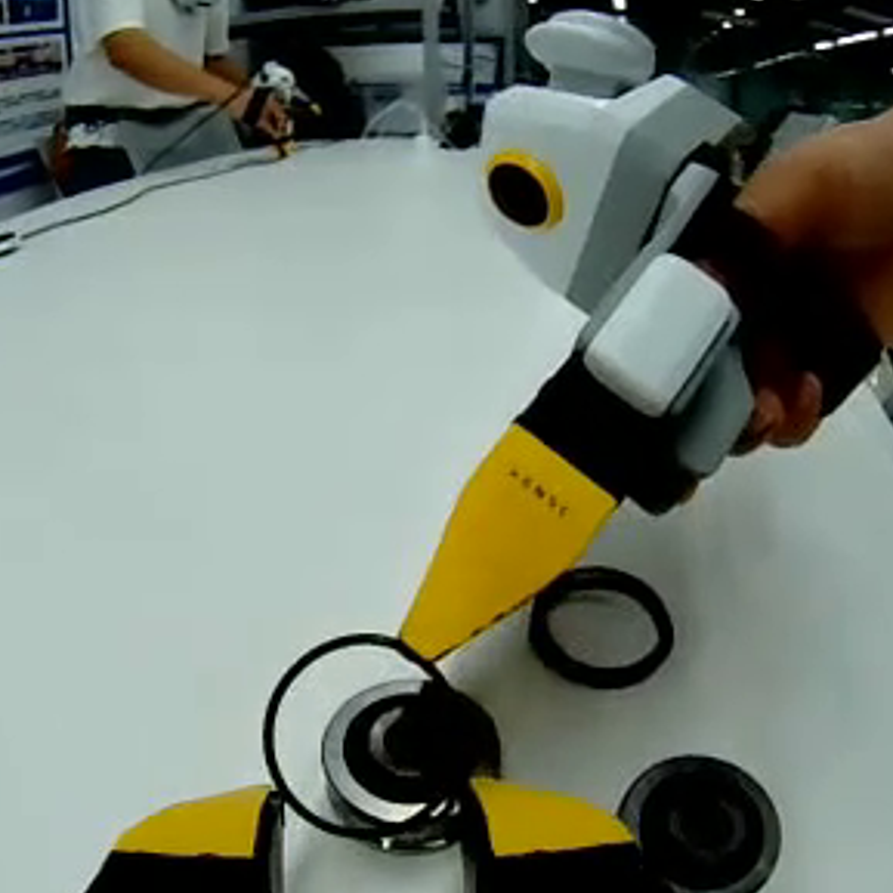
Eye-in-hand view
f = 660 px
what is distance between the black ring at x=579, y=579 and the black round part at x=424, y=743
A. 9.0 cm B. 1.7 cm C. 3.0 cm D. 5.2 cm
A.
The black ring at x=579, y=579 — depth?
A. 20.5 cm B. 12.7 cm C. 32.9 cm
A.
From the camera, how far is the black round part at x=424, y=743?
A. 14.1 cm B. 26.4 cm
A.
